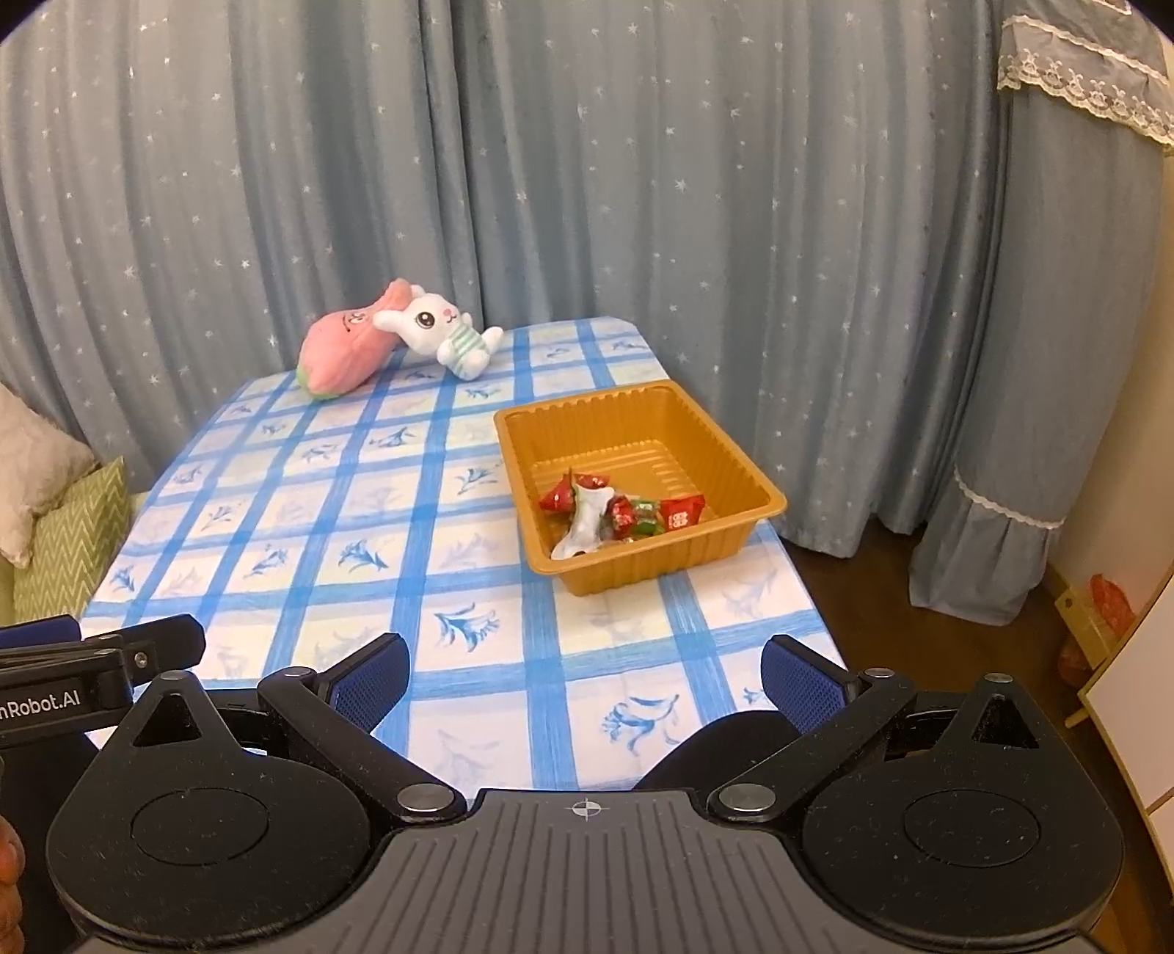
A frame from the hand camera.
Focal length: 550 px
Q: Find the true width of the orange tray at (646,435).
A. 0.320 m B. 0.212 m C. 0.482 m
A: B.
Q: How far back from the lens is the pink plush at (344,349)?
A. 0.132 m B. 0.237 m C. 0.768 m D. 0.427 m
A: C.
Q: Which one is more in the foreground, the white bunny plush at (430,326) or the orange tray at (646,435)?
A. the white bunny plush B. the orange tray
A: B.
